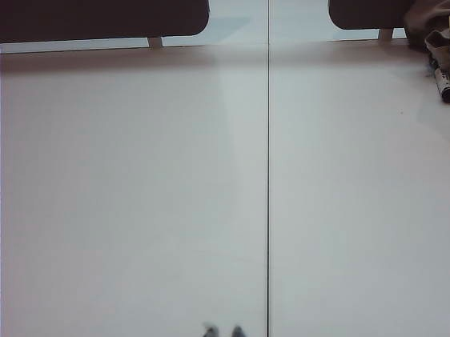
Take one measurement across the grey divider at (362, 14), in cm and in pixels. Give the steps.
Real size ≈ 12.0 cm
Edge pixels: (330, 14), (403, 14)
Size in pixels = 403 - 330 = 73 px
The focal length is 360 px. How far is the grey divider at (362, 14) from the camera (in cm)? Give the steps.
Depth = focal length × real size / size in pixels = 360 × 12.0 / 73 = 59.2 cm
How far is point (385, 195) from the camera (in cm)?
30.9
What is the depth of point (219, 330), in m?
0.217
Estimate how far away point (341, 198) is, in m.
0.308
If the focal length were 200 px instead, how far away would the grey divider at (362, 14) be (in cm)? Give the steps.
Depth = focal length × real size / size in pixels = 200 × 12.0 / 73 = 32.9 cm
